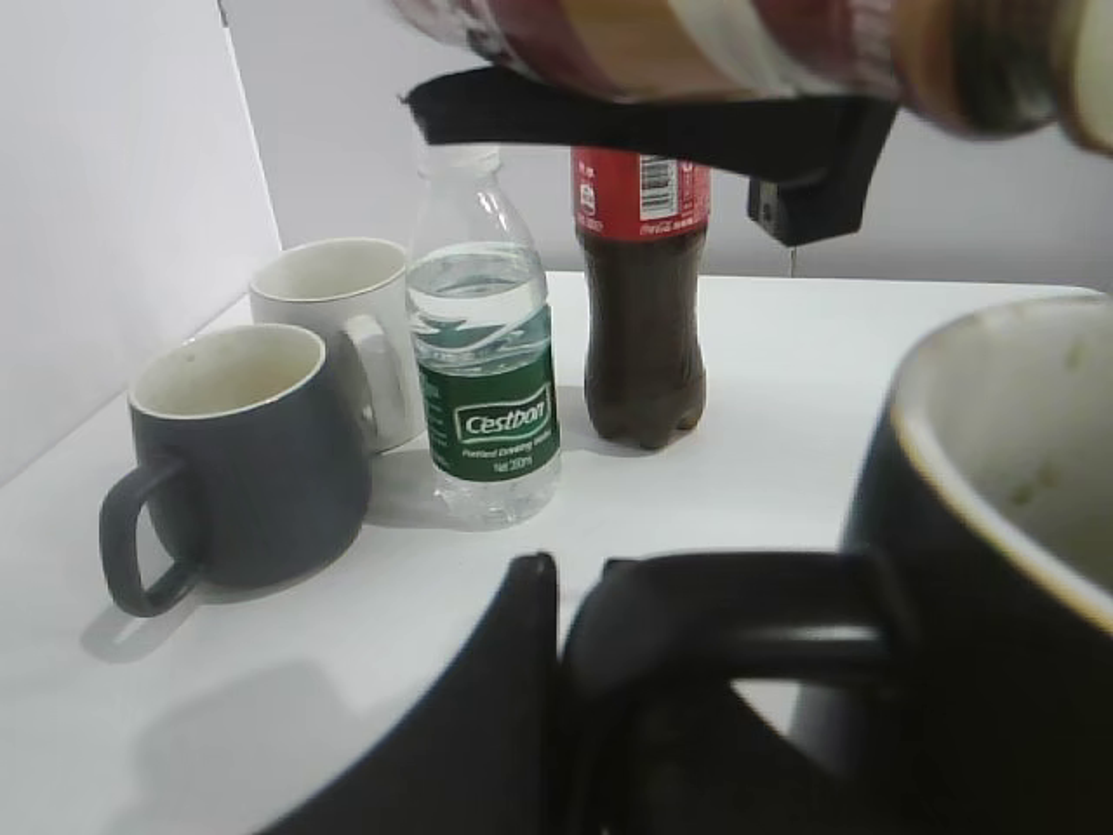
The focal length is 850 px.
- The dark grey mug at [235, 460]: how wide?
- About 0.100 m.
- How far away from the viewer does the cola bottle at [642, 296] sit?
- I'd estimate 0.393 m.
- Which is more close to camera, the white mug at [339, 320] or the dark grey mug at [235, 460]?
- the dark grey mug
